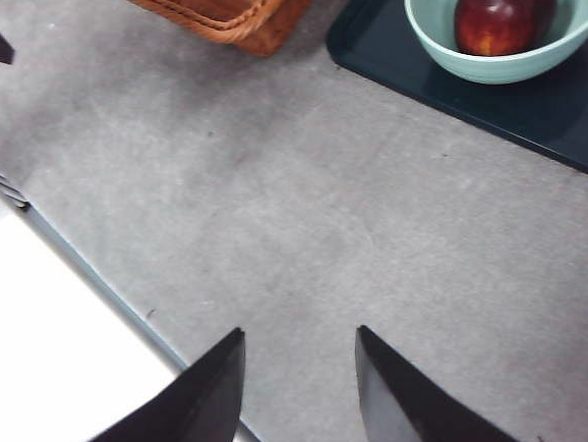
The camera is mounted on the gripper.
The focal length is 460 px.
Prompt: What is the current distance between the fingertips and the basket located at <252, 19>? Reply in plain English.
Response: The gap from the gripper tips to the basket located at <252, 19> is around 11.1 in.

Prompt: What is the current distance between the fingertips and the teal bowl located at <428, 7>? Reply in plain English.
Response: The gap from the gripper tips to the teal bowl located at <428, 7> is around 10.9 in.

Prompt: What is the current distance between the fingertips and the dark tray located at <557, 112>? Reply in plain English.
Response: The gap from the gripper tips to the dark tray located at <557, 112> is around 10.3 in.

